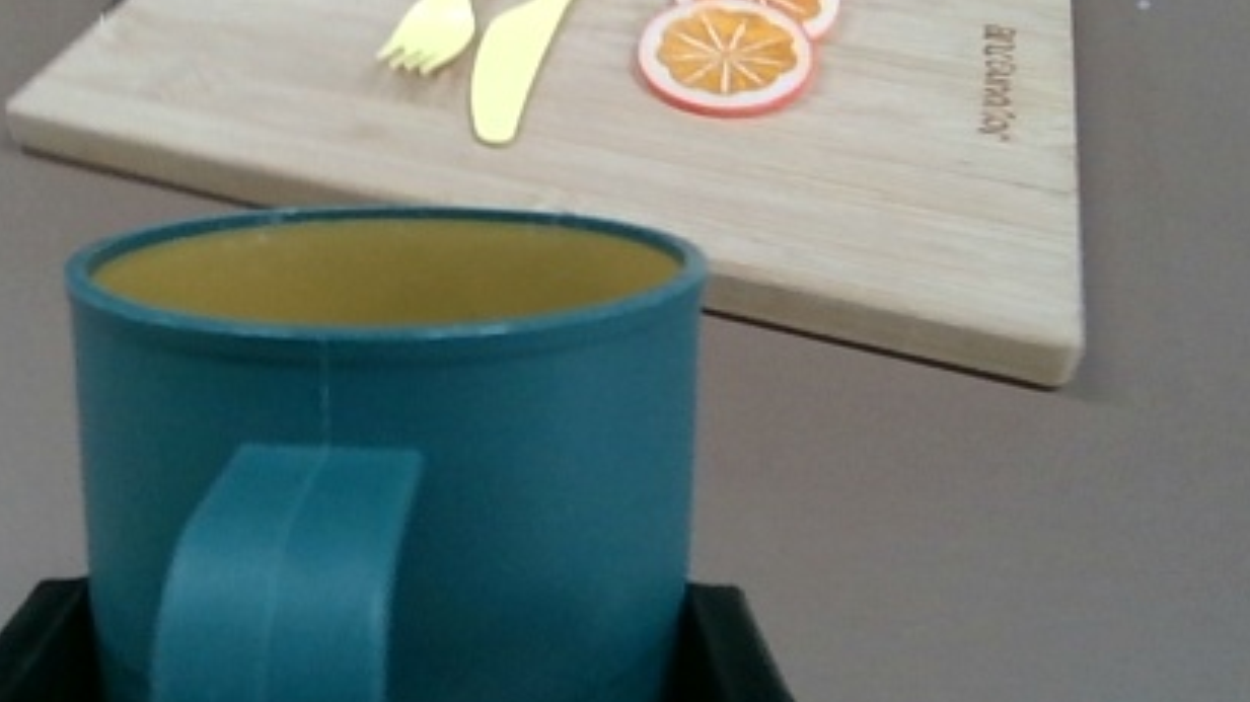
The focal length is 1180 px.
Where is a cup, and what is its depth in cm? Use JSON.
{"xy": [387, 439], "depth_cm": 11.3}
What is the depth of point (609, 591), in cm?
12.7
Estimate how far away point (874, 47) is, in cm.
40.2
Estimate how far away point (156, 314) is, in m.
0.12
